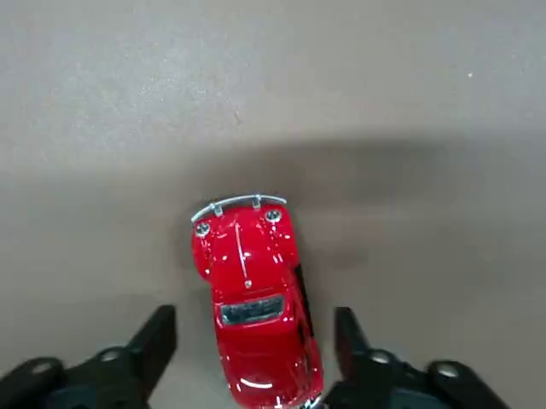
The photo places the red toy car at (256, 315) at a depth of 0.13 m.
